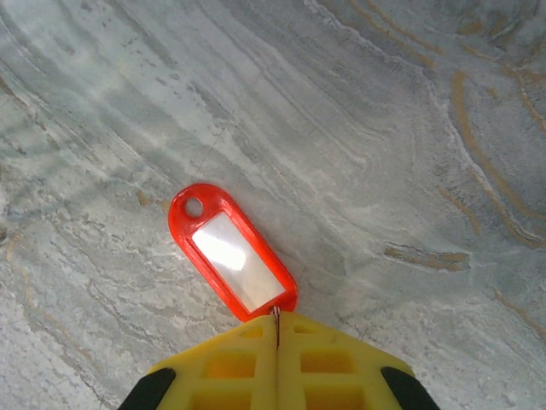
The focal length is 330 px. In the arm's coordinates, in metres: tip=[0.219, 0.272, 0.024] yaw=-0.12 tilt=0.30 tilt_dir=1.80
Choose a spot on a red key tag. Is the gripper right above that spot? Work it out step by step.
Red key tag: pixel (232, 261)
Where the gripper would land: (280, 316)
Offset right in the picture ≈ -0.014 m
Offset up in the picture ≈ 0.017 m
Picture right, in the arm's axes = (cos(yaw), sin(yaw)) = (cos(-0.12), sin(-0.12)) = (0.993, -0.120)
Picture up, in the arm's axes = (-sin(yaw), cos(yaw)) = (0.120, 0.993)
Move = offset right × picture right + offset up × picture up = -0.014 × (0.993, -0.120) + 0.017 × (0.120, 0.993) = (-0.012, 0.019) m
Goal = tip + move = (0.219, 0.272) + (-0.012, 0.019) = (0.207, 0.291) m
Length of the move = √((-0.012)² + 0.019²) = 0.022 m
Lined up (within 0.02 m)? 0.022 ≥ 0.02, so no
